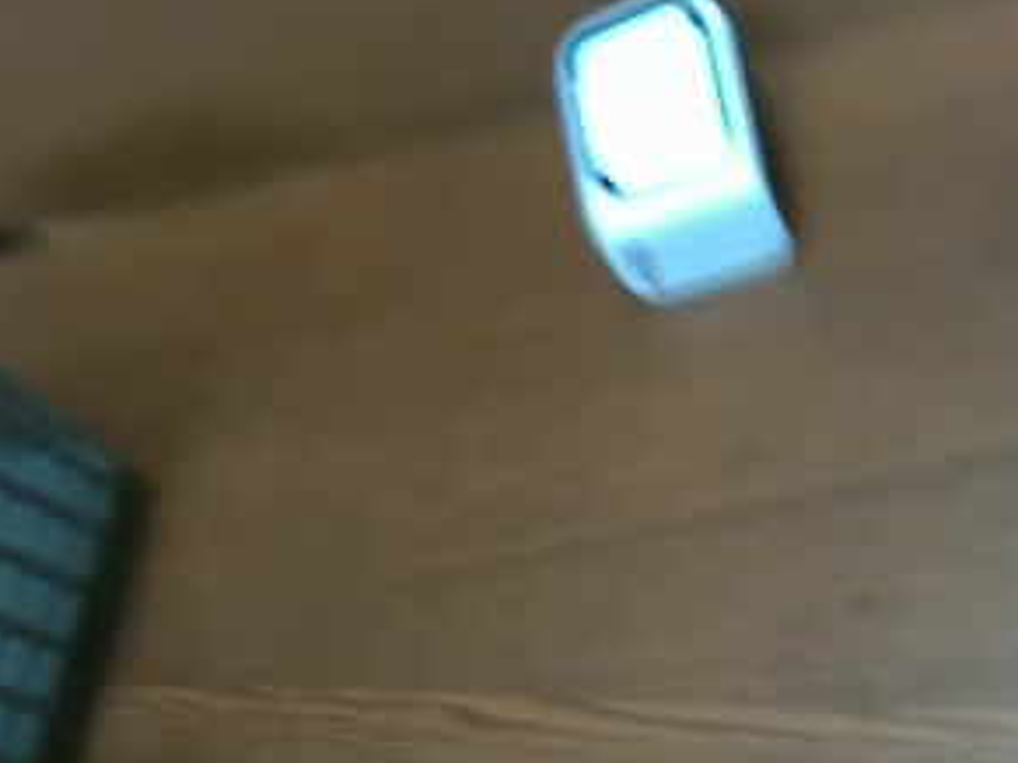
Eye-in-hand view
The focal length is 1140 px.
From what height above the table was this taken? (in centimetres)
The camera is at 45.7 centimetres.
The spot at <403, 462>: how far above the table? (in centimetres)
It's 0.0 centimetres up.
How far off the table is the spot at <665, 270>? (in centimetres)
It's 2.4 centimetres up.
